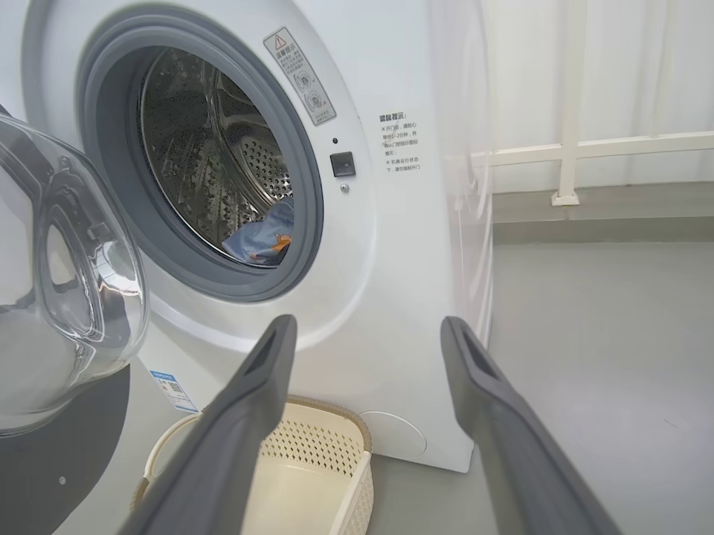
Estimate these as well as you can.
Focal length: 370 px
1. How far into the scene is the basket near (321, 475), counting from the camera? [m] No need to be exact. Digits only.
0.56
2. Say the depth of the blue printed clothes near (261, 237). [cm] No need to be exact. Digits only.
57
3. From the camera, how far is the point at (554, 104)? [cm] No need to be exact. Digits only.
106
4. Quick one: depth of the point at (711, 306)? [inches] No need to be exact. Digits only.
28
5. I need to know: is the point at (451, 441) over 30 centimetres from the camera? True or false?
true
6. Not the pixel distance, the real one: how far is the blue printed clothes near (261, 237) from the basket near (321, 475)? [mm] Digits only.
395
